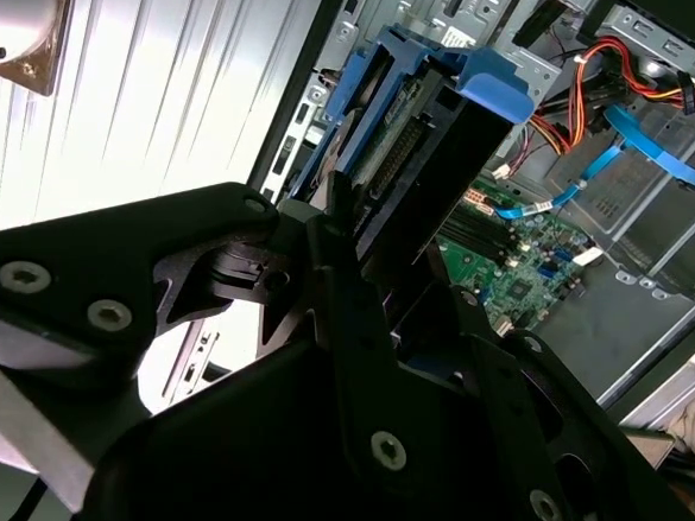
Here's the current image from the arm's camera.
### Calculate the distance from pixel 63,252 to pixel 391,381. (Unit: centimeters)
6

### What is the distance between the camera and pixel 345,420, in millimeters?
69

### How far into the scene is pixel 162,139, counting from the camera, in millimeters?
462

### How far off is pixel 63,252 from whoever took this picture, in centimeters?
7

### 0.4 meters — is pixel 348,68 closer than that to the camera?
yes

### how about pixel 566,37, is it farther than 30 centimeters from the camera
yes

